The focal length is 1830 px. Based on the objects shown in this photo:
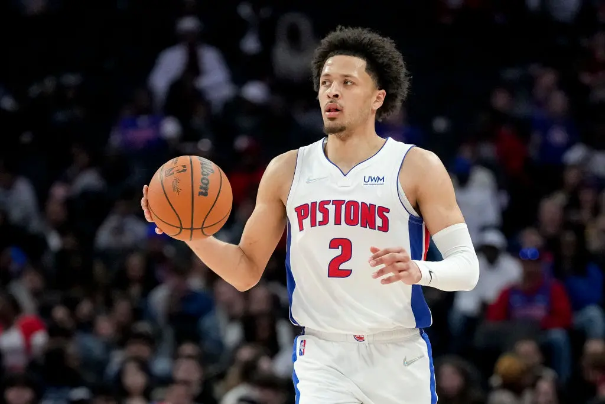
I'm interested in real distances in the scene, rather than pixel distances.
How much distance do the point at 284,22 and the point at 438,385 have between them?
11128 mm

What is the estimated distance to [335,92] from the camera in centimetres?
993

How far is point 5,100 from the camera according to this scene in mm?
26656

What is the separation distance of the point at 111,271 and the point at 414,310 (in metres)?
12.1

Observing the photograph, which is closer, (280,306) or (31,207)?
(280,306)

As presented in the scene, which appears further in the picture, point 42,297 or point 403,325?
point 42,297

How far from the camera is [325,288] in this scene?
959 centimetres

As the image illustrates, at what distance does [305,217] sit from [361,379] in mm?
1000

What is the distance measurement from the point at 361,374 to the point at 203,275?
37.1 feet

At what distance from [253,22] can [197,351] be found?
35.0 feet

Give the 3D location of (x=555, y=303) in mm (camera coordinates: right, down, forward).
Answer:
(2564, 1029, 18531)

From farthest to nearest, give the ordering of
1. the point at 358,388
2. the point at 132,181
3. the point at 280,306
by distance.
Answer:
1. the point at 132,181
2. the point at 280,306
3. the point at 358,388

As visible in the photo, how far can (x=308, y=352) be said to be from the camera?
9.64 m

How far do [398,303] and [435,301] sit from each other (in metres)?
9.32

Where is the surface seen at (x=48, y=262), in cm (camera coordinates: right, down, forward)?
(-304, 73, 2184)

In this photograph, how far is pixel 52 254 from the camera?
71.9 feet

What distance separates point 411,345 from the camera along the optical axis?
9578 mm

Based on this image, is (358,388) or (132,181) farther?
(132,181)

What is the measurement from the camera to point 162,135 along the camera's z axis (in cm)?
2400

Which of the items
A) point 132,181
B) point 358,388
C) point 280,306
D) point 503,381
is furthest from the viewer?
point 132,181

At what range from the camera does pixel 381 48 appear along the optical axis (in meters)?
10.4

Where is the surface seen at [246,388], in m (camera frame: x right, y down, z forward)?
(-0.50, 1.69, 16.55)

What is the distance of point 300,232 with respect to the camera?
9781mm
